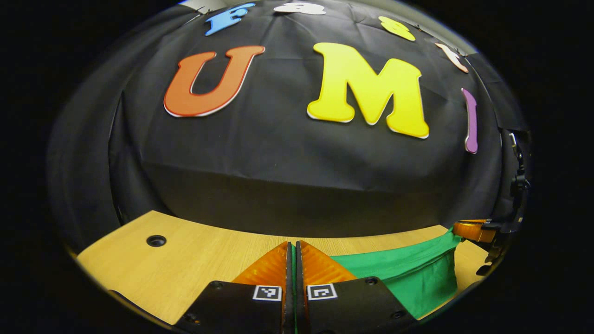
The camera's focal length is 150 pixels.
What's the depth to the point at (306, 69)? around 24.3 cm
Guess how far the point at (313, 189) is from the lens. around 27.9 cm
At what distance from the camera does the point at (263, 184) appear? around 27.5 cm
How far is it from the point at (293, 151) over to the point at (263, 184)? around 9.0 cm
